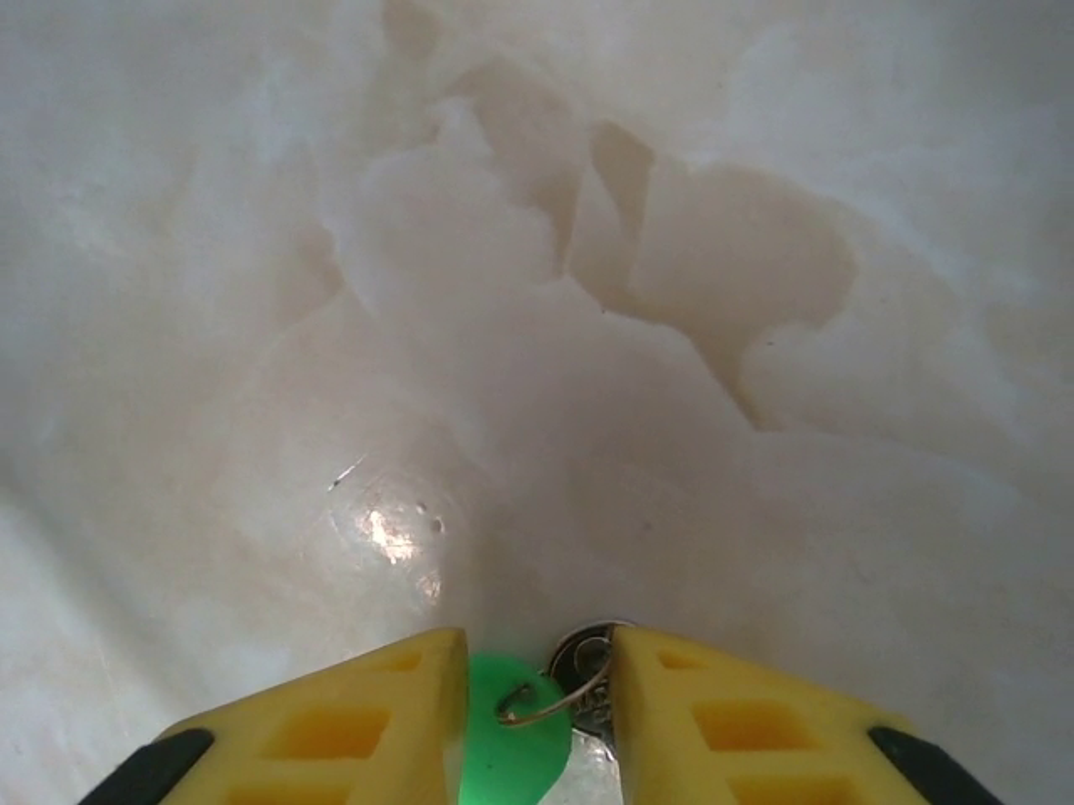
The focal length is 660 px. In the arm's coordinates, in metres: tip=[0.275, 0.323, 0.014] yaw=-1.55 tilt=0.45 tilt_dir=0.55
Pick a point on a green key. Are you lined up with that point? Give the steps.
Green key: pixel (505, 742)
Going straight down, the gripper lands at: (548, 646)
Offset right in the picture: about -0.004 m
Offset up in the picture: about -0.012 m
Picture right, in the arm's axes = (cos(yaw), sin(yaw)) = (cos(-1.55), sin(-1.55)) = (0.021, -1.000)
Picture up, in the arm's axes = (-sin(yaw), cos(yaw)) = (1.000, 0.021)
Move = offset right * picture right + offset up * picture up = -0.004 * (0.021, -1.000) + (-0.012) * (1.000, 0.021) = (-0.012, 0.004) m
Goal = tip + move = (0.275, 0.323) + (-0.012, 0.004) = (0.263, 0.327) m
Distance to move = sqrt((-0.012)^2 + 0.004^2) = 0.013 m
Lined up (within 0.02 m)? 0.013 < 0.02, so yes
